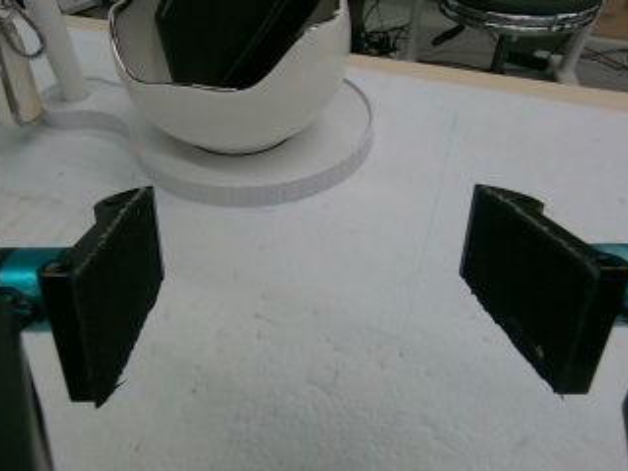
Measure the point at column 159, row 65 to the point at column 52, row 356, straight line.
1) 6 centimeters
2) 29 centimeters
3) 11 centimeters
4) 17 centimeters
Answer:
4
Please report the distance between the lens and the point at column 422, row 71.
1) 28 centimeters
2) 41 centimeters
Answer:
2
I want to know how far the point at column 550, row 197 is from the camera.
1) 26 centimeters
2) 15 centimeters
Answer:
1
Which would the camera see as farther away: the point at column 479, row 197 or the point at column 524, row 150?
1) the point at column 524, row 150
2) the point at column 479, row 197
Answer:
1
I need to know if the point at column 159, row 65 is closer than 48 centimeters to the camera.
1) Yes
2) No
Answer:
1
